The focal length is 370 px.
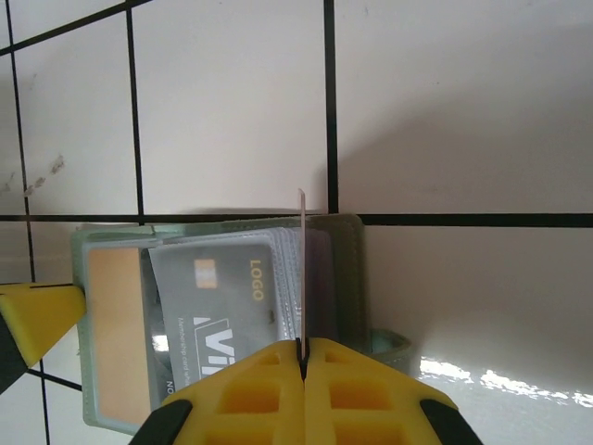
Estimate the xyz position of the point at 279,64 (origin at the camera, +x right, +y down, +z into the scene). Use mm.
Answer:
(-6, -61, 137)

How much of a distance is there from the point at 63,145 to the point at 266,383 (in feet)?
0.64

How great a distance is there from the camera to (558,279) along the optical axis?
4.10 inches

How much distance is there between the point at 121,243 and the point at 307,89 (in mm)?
112

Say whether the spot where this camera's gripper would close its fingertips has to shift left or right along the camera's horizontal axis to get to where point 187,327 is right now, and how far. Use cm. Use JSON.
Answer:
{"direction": "left", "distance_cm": 4.6}

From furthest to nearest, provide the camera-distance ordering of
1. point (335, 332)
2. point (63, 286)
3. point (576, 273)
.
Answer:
1. point (63, 286)
2. point (335, 332)
3. point (576, 273)

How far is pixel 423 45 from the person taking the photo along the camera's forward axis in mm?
114

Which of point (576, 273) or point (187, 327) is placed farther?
point (187, 327)

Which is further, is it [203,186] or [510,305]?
[203,186]

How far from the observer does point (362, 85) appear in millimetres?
124

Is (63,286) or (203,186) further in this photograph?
(63,286)

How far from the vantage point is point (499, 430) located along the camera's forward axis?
0.11 metres

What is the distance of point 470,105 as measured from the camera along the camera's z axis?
0.11 meters

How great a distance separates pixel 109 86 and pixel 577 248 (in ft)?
0.67

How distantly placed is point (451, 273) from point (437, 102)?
54 millimetres

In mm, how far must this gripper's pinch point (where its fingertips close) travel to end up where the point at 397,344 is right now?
48

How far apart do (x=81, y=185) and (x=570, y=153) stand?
215mm

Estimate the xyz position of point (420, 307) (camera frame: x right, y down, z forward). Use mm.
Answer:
(41, 27, 122)

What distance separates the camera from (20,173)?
0.22m

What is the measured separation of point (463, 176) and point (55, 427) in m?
0.28

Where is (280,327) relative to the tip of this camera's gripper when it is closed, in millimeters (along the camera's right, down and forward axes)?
(-8, 2, 38)

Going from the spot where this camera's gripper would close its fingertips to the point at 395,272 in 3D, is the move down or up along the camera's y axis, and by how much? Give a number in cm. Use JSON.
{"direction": "up", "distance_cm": 1.9}

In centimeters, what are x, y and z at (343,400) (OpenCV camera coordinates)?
(0.9, 3.4, 7.1)

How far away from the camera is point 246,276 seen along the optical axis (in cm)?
13.3

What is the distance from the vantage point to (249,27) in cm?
14.2

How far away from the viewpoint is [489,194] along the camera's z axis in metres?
0.11

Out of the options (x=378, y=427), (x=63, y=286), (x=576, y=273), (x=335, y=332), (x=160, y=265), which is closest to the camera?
(x=378, y=427)
